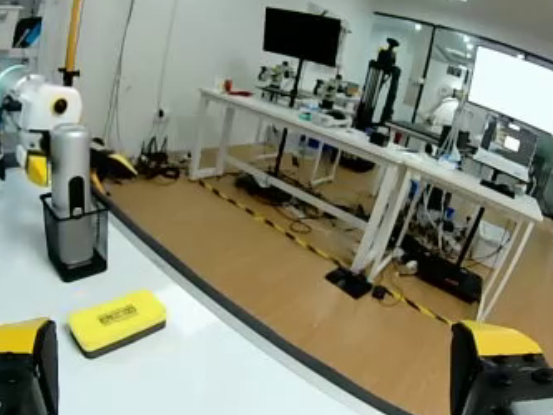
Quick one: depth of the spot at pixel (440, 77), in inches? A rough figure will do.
191 inches

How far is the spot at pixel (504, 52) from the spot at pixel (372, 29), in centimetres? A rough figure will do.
434 centimetres

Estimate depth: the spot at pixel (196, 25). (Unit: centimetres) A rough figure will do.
277 centimetres

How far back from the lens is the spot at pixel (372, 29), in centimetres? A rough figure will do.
529 centimetres

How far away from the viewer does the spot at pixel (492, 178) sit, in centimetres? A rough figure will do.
169 centimetres

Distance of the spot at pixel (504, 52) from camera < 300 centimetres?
yep

